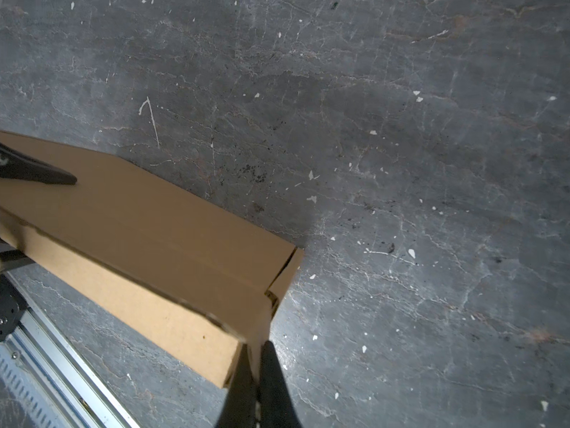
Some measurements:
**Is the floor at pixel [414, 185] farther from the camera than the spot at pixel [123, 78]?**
no

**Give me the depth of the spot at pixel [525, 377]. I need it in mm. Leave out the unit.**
240

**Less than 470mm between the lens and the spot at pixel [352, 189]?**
yes

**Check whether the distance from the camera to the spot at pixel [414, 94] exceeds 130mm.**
yes

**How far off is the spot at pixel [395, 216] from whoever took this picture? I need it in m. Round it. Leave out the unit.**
0.26

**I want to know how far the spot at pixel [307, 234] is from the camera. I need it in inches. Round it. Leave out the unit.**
11

